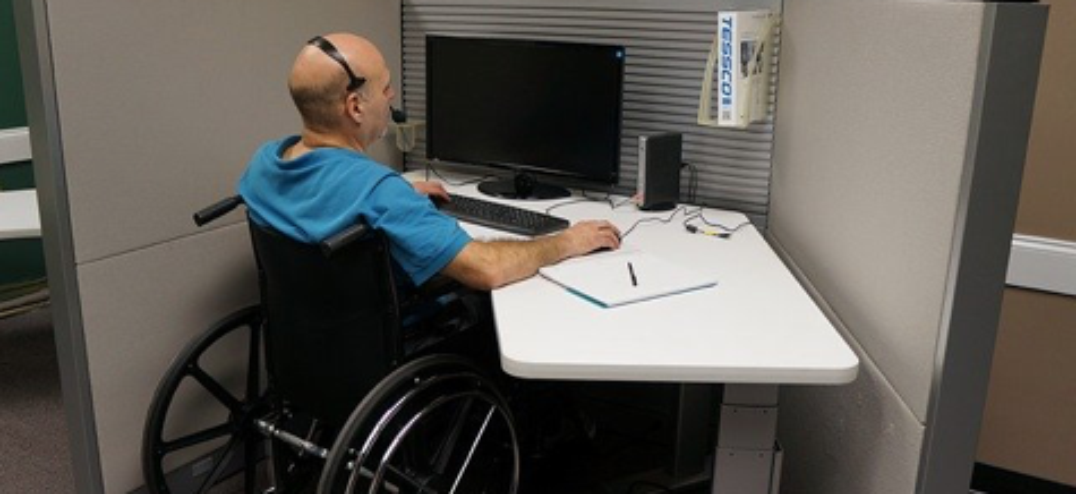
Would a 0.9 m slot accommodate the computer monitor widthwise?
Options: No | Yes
Yes
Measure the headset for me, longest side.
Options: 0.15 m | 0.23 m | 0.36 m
0.23 m
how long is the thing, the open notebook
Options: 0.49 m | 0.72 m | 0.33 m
0.33 m
